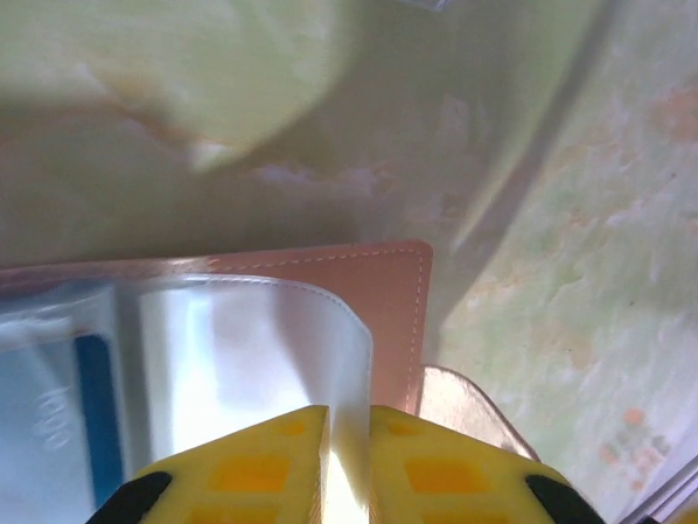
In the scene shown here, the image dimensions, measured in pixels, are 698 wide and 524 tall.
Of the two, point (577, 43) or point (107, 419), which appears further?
point (577, 43)

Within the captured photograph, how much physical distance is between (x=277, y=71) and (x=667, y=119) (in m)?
0.211

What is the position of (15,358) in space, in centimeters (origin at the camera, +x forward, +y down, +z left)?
(7.5, 1.6, 5.5)

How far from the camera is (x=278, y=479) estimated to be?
6.5cm

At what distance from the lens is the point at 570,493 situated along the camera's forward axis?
2.40 inches

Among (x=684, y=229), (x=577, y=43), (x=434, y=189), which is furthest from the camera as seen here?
(x=684, y=229)

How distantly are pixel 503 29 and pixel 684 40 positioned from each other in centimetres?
13.2

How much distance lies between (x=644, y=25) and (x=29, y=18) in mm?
216

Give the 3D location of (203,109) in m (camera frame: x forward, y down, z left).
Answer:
(0.094, -0.032, 0.030)

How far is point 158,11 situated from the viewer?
0.275 feet

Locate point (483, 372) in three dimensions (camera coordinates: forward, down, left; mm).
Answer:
(185, 45, -54)

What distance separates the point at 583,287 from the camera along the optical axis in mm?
218

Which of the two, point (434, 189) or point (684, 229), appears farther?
point (684, 229)

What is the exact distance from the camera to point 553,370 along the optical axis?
223mm

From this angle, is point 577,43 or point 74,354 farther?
point 577,43

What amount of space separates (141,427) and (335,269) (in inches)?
2.27

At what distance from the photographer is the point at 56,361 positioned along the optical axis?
0.079 m

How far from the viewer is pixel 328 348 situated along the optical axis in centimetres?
12.0

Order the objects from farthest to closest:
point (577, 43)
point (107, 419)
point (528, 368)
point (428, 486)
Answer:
point (528, 368)
point (577, 43)
point (107, 419)
point (428, 486)

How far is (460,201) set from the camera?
14.9 cm

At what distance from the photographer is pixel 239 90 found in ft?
0.318

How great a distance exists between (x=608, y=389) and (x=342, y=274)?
22.9 centimetres

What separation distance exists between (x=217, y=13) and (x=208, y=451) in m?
0.082
